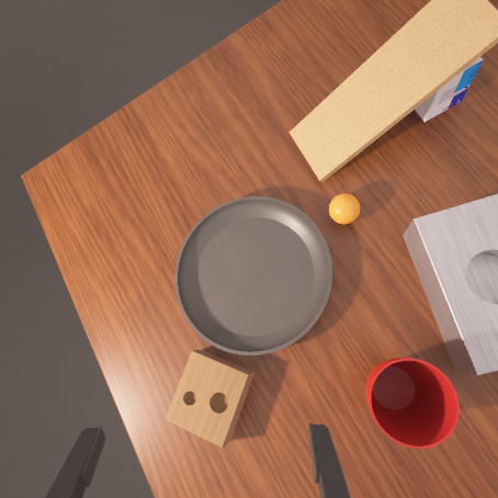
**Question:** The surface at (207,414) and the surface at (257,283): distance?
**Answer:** roughly 12.5 centimetres

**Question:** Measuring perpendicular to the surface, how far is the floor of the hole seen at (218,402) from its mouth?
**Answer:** roughly 0.9 centimetres

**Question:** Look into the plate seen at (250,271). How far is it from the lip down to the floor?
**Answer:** roughly 1.5 centimetres

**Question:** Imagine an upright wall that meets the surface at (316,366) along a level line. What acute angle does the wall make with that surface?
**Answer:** roughly 90°

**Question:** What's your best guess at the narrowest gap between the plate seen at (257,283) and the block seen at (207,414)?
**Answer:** roughly 1.0 centimetres

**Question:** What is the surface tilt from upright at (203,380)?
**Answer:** roughly 90°

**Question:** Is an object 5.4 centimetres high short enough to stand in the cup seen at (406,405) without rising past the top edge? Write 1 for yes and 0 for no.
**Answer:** 1

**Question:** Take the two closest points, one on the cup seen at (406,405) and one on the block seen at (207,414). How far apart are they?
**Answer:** roughly 9.7 centimetres

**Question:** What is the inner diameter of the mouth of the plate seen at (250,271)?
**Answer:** roughly 14.7 centimetres

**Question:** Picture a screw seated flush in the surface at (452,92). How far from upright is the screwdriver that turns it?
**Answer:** roughly 90°

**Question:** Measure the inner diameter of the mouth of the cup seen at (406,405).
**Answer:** roughly 5.2 centimetres

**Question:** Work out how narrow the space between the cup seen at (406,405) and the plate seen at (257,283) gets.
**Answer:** roughly 6.0 centimetres

